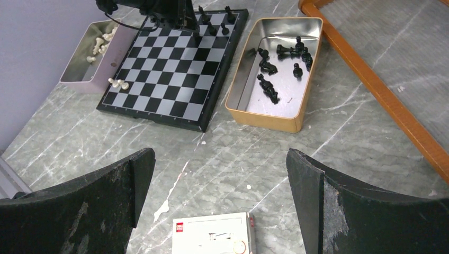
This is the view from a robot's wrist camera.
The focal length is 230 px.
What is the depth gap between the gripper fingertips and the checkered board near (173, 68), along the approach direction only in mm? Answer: 320
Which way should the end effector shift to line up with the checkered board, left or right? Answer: left
